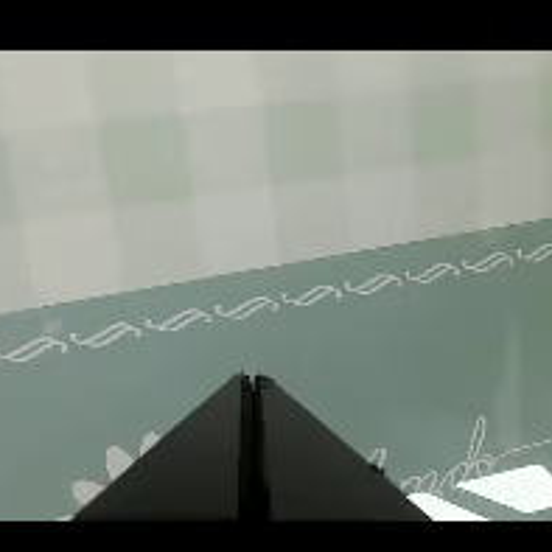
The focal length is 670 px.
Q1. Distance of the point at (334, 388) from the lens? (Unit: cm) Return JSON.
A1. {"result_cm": 35.7}

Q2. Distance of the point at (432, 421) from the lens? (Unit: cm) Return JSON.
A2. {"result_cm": 37.8}

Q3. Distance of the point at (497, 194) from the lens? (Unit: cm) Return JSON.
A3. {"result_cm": 37.5}

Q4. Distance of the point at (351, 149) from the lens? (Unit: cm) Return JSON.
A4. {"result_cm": 34.5}

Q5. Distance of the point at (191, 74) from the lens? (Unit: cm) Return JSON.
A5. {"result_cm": 31.6}

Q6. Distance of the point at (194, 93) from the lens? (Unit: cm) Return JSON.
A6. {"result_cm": 31.8}

